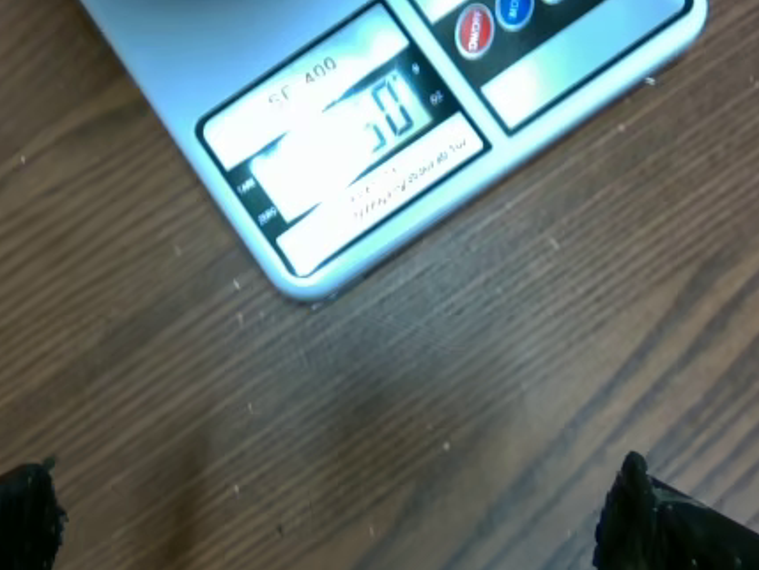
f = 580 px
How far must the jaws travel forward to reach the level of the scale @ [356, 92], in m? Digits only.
0.104
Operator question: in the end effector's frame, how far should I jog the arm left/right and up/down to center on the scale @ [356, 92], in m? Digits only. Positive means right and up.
[0.005, 0.052]
